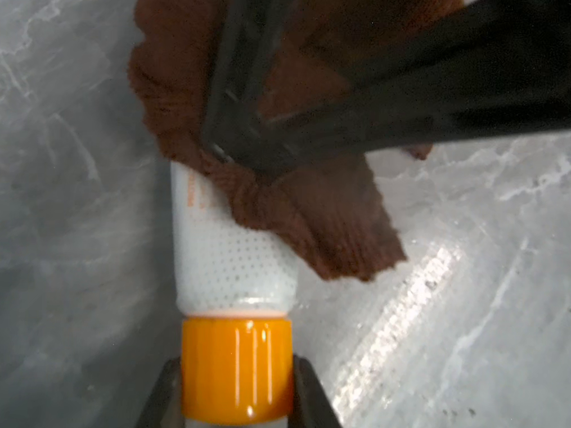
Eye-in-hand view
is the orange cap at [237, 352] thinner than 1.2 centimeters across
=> Nope.
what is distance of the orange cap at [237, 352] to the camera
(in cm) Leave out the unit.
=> 8.8
